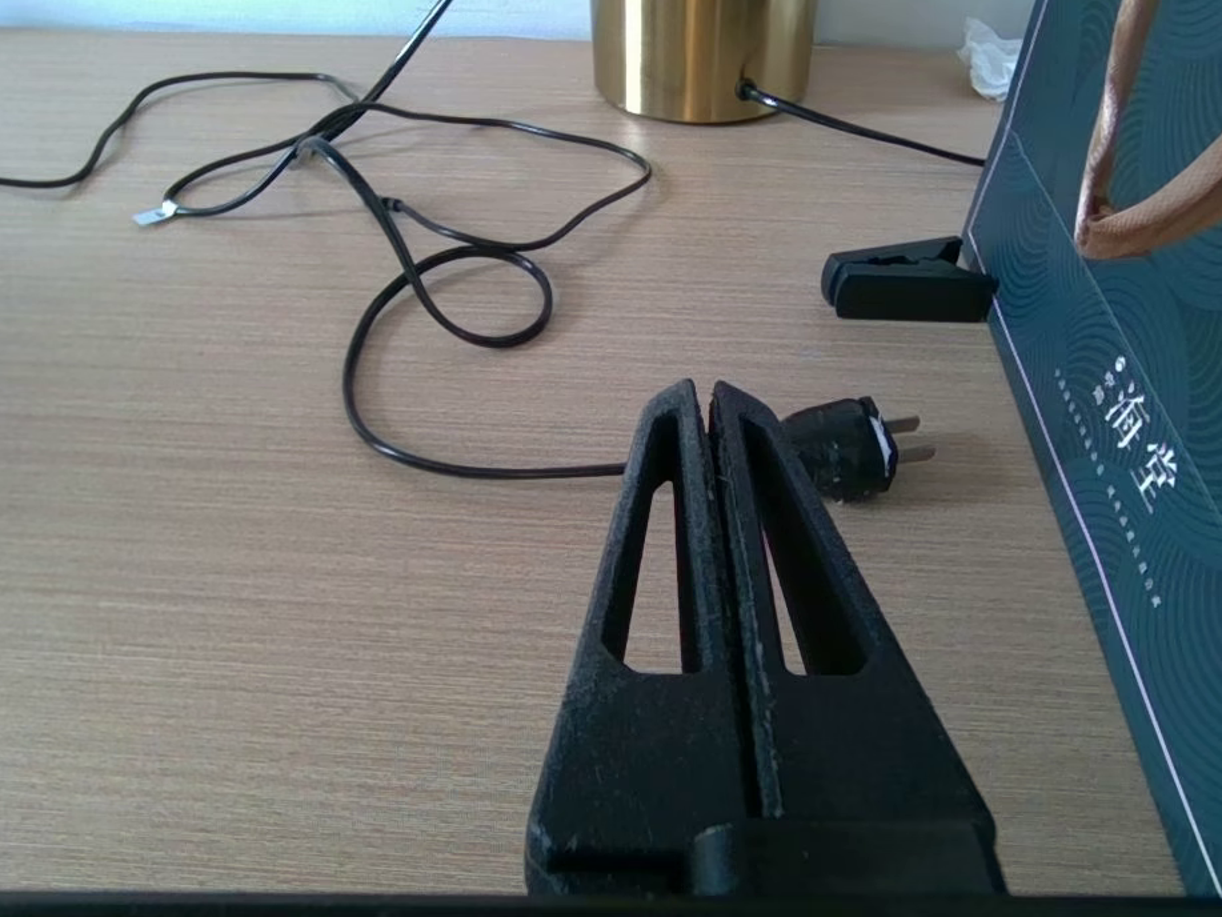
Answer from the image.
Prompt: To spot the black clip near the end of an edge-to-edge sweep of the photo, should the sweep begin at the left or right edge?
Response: left

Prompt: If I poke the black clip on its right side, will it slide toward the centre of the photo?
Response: yes

